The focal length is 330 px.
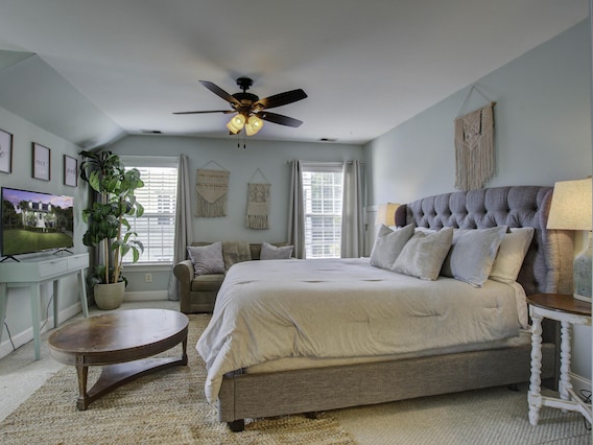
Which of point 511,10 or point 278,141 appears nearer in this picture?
point 511,10

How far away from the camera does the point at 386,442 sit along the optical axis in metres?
1.74

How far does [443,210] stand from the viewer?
3264 mm

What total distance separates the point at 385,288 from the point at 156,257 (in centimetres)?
406

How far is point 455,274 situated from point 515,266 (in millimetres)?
379

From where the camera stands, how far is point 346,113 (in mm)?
3949

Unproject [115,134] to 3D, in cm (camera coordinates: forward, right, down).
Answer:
(460, -256, -125)

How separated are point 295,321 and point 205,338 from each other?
1.98 ft

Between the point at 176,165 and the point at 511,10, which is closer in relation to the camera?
the point at 511,10

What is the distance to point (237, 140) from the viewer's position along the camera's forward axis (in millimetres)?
5138

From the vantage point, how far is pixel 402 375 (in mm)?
1967

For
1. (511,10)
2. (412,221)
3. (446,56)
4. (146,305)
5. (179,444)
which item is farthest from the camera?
(146,305)

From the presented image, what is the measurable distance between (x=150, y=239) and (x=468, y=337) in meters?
4.50

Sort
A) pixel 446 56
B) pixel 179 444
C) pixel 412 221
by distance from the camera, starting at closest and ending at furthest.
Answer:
pixel 179 444 < pixel 446 56 < pixel 412 221

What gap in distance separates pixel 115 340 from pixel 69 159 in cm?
303

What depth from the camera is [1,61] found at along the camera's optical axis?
2470 mm

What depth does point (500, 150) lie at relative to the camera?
2.82m

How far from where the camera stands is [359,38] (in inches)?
91.9

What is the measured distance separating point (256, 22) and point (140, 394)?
260 cm

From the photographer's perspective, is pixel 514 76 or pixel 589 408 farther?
pixel 514 76

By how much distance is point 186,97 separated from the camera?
344 cm

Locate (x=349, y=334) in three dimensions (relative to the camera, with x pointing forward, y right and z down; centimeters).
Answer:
(189, 30, 64)

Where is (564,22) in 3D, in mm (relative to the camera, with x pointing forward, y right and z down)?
(2173, 1748, -1306)
